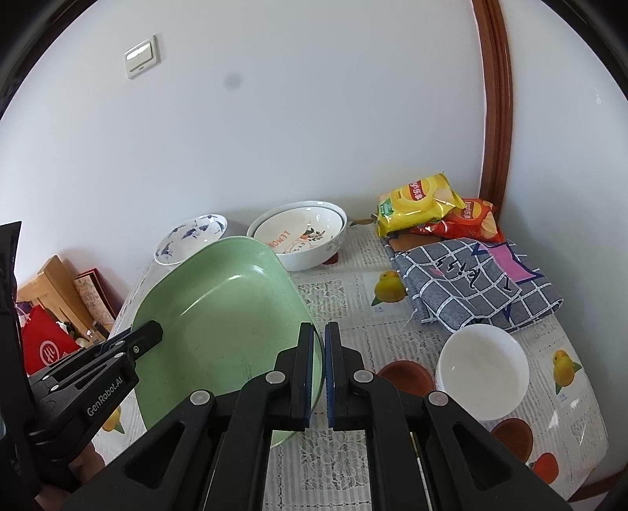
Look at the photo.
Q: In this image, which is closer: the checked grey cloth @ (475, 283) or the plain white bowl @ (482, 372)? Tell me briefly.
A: The plain white bowl is nearer.
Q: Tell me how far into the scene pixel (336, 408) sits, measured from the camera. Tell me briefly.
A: Estimated at 6.7 cm.
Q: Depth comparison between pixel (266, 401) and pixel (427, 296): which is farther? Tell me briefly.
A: The farther one is pixel (427, 296).
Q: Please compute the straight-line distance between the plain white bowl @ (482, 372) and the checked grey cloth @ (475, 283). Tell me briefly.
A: 14.9 cm
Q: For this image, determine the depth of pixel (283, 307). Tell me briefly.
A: Maybe 17.2 cm.
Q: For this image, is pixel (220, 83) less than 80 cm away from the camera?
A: yes
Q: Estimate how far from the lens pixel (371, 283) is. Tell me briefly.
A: 40.2 cm from the camera.
